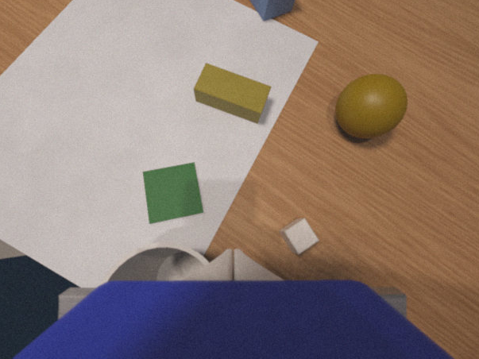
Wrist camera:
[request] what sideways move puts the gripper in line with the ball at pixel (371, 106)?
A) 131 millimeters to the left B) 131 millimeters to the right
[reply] B
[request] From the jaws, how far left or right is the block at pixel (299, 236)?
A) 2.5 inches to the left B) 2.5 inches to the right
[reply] B
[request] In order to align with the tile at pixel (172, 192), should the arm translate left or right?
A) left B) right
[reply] A
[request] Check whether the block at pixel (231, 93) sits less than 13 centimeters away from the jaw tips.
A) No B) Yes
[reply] A
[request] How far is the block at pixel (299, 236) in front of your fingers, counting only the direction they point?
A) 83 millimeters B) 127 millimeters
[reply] A
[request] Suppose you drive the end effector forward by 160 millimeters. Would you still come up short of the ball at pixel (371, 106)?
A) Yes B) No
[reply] B
